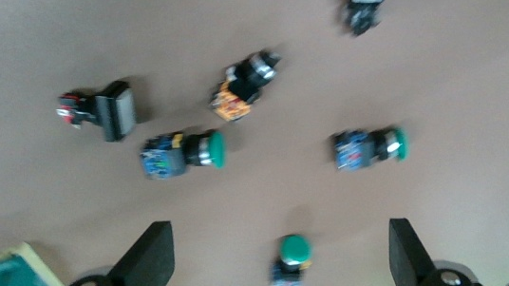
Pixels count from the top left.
From the hand camera, give the green push-button located at (292, 259)'s vertical offset from the gripper centerline. Answer in centimetres. Count down as positive. -> 17.9
What's the forward offset of the green push-button located at (292, 259) from the fingertips along the tool axis? Answer in centimetres. -> 26.8
